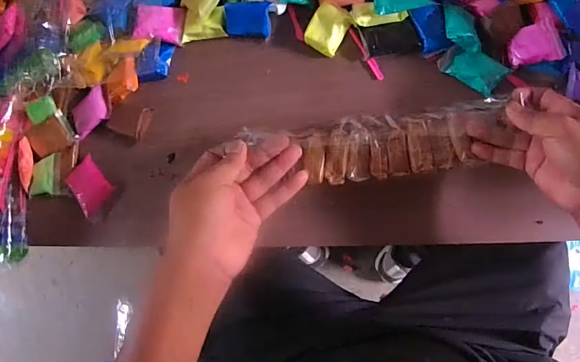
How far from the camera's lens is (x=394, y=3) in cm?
41.4

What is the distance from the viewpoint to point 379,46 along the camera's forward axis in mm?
444

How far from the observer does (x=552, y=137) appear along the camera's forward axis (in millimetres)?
307

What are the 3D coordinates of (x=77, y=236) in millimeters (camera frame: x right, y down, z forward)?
(-285, 67, 508)

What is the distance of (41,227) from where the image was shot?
516 mm

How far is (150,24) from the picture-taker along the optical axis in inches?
18.85

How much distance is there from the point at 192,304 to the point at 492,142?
0.305 m

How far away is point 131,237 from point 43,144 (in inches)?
7.37

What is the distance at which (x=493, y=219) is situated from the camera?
41.6cm

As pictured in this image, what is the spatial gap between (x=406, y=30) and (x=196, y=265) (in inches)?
13.06

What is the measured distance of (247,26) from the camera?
469mm

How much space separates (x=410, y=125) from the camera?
388 millimetres

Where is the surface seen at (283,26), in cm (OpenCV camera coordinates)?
(-1.1, -18.3, 47.7)

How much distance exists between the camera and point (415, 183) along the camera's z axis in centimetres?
43.1

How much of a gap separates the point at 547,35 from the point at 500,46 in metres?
0.058

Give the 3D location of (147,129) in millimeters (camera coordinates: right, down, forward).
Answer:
(-174, -64, 492)
